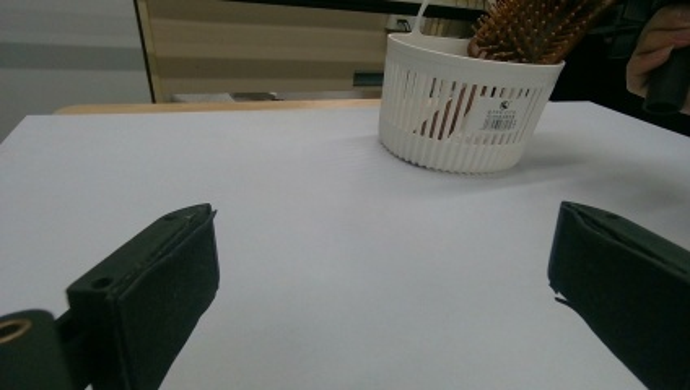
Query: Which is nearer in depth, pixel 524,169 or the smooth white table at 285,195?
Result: The smooth white table at 285,195
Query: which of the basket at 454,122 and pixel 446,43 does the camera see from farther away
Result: Pixel 446,43
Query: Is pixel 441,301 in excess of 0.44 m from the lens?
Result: No
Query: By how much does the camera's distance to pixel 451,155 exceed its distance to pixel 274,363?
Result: 0.155 m
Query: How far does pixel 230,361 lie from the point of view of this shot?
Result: 0.150 m
